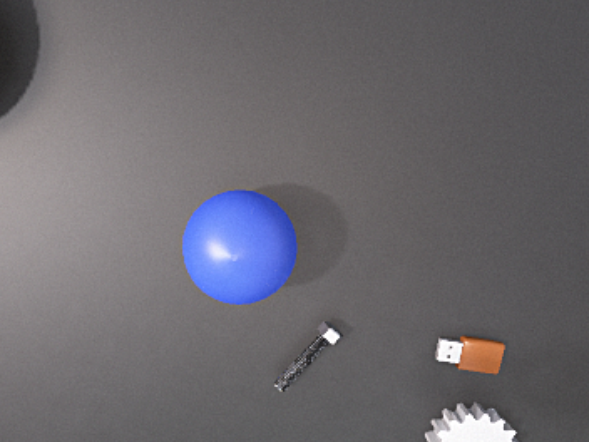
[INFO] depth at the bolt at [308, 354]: 26.0 centimeters
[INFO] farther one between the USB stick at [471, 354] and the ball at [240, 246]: the USB stick
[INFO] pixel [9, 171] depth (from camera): 25.5 centimeters
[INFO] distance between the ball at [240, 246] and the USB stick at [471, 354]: 14.8 centimeters
